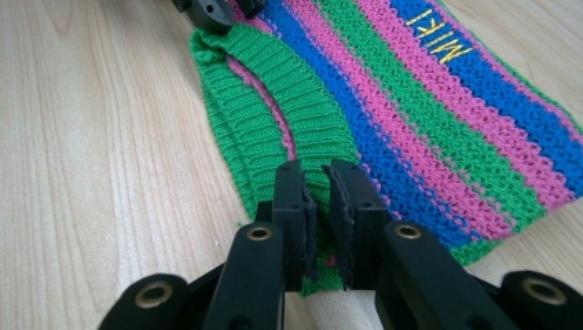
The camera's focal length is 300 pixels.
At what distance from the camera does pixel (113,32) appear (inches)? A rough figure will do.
approximately 6 in
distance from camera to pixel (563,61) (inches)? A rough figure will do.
approximately 7 in
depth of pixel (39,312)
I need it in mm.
approximately 95 mm
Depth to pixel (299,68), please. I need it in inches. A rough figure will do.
approximately 5 in
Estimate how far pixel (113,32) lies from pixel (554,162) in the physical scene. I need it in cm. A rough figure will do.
approximately 20 cm
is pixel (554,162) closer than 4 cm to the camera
no
